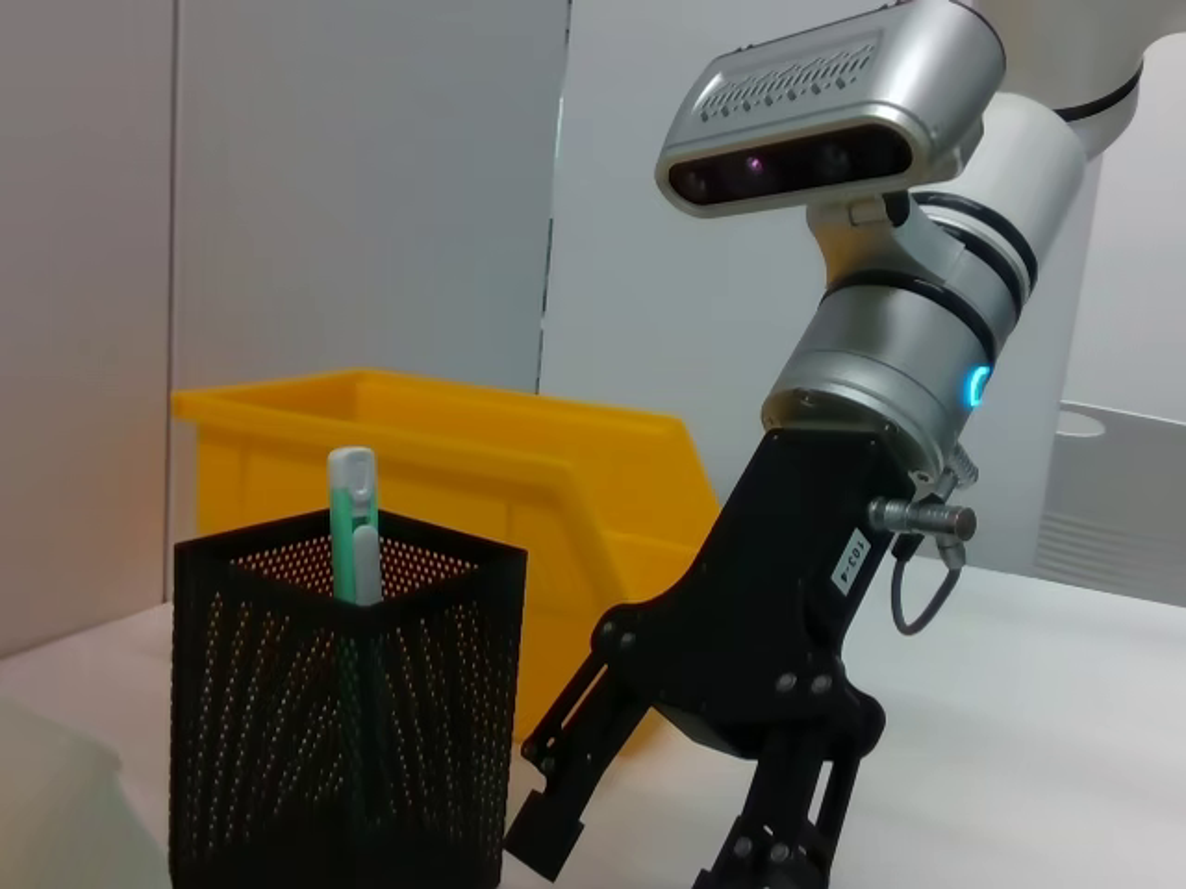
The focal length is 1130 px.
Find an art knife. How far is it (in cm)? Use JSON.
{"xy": [353, 539], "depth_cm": 35.4}
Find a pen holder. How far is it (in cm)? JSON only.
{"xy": [345, 723], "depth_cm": 29.0}
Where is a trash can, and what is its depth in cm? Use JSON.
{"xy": [482, 456], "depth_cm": 42.7}
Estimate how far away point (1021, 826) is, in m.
0.430
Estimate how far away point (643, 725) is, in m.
0.486
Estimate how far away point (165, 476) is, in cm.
56.3
